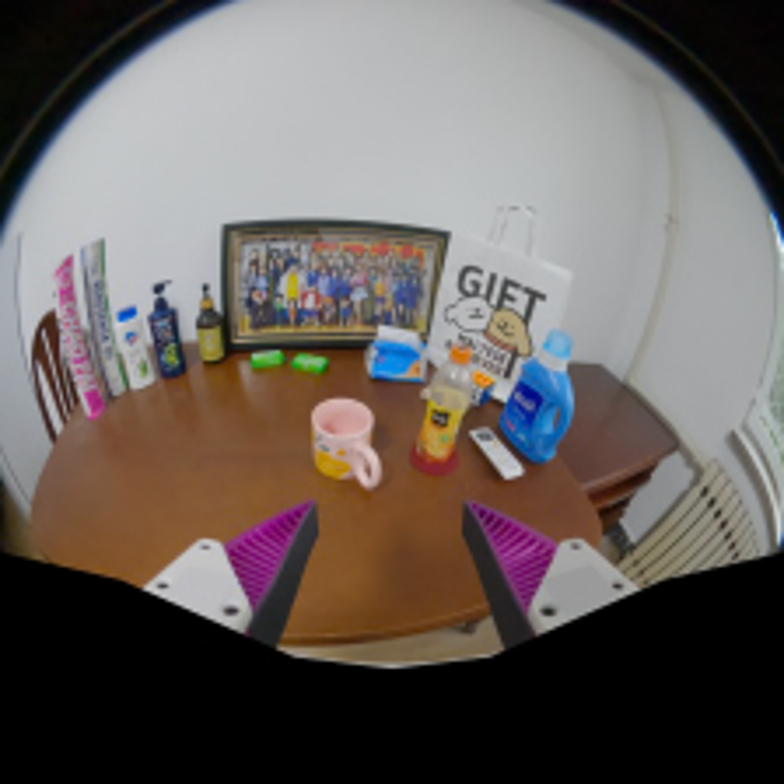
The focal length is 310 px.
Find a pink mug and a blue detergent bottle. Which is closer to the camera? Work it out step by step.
Pink mug: pixel (344, 442), depth ≈ 51.0 cm
Blue detergent bottle: pixel (540, 397), depth ≈ 61.9 cm
Comparison: 51.0 < 61.9
Answer: pink mug
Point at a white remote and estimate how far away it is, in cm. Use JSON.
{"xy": [498, 453], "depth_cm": 65.3}
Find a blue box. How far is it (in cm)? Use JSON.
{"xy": [400, 355], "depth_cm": 89.4}
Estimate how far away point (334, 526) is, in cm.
48.1
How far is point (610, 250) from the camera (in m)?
1.104
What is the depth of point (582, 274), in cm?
115.6
